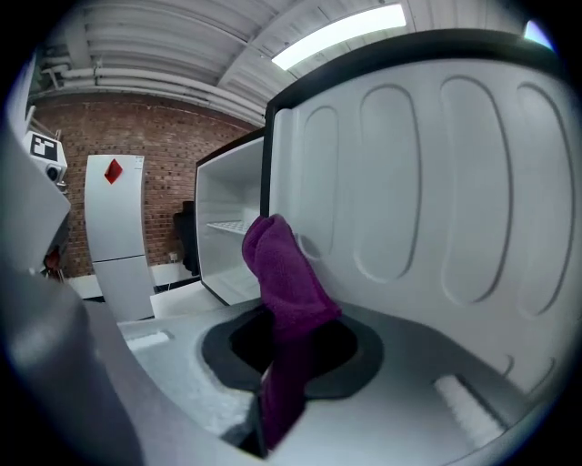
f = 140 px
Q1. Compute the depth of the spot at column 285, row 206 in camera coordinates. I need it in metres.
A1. About 0.136 metres.

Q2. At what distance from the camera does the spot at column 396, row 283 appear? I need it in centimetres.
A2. About 7.7 centimetres.

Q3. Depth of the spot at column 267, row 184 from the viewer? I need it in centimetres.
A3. About 14.6 centimetres.

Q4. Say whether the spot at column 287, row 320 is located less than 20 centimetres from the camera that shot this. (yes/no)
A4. Yes.

